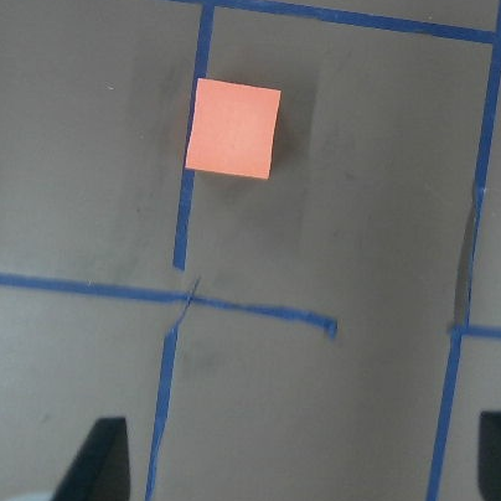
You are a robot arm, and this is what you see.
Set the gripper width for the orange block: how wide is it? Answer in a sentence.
For the orange block, the width is 5.7 centimeters.

